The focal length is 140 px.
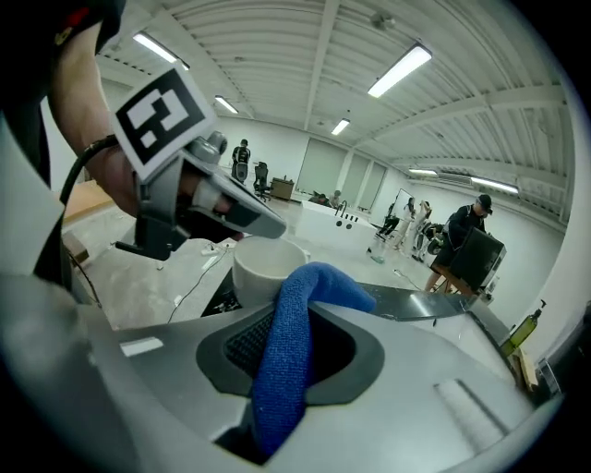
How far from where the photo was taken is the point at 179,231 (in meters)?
0.108

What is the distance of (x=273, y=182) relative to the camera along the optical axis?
480.8 centimetres

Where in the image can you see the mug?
(267, 267)

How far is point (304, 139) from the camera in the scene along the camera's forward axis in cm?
430.0

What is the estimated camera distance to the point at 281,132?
13.904 feet

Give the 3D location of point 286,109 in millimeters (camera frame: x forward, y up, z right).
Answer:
(3133, 3535, -252)

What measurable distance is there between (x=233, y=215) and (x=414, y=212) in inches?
182.55

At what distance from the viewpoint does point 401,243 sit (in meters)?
3.648

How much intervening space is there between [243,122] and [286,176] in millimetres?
2650

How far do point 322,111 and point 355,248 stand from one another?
11.402 ft

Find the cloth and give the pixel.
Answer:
(286, 360)

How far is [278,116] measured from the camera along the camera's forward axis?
144.89 inches

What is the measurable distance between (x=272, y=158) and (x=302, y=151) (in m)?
1.089

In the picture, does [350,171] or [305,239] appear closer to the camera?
[305,239]

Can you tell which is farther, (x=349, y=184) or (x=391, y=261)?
(x=349, y=184)

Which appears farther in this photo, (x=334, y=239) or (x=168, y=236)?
(x=334, y=239)

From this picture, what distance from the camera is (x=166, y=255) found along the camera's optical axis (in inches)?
4.50

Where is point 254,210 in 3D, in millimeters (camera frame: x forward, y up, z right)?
(125, 23, -38)

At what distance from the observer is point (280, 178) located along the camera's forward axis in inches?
193.77
